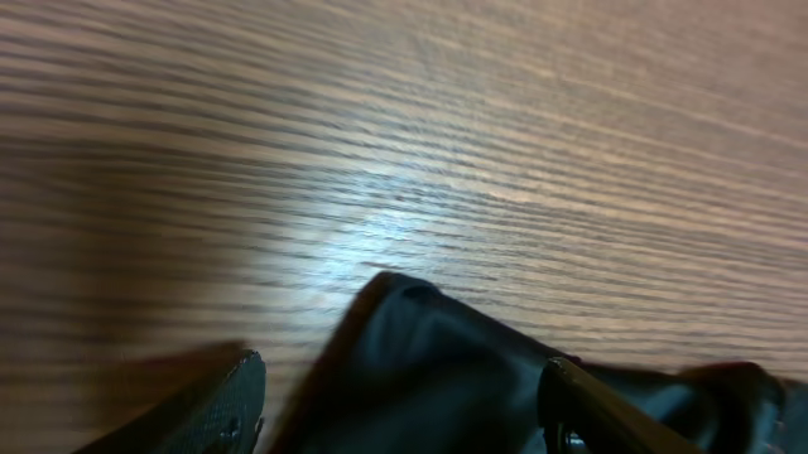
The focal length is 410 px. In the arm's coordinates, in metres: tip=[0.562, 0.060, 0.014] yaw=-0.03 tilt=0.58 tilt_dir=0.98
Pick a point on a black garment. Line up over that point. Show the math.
Black garment: pixel (422, 385)
Where the gripper would land: (382, 355)
Error right in the image ≈ 0.011 m
Error up in the image ≈ -0.010 m
Image right, in the arm's axes = (cos(yaw), sin(yaw)) = (cos(-0.03), sin(-0.03)) = (1.000, -0.030)
Image up, in the arm's axes = (-sin(yaw), cos(yaw)) = (0.030, 1.000)
Move = error right × image right + error up × image up = 0.011 × (1.000, -0.030) + (-0.010) × (0.030, 1.000) = (0.011, -0.010) m
Goal = tip + move = (0.562, 0.060) + (0.011, -0.010) = (0.573, 0.050) m
Distance to move = √(0.011² + (-0.010)²) = 0.015 m
Lined up to begin with (within 0.02 m)? 0.015 < 0.02, so yes
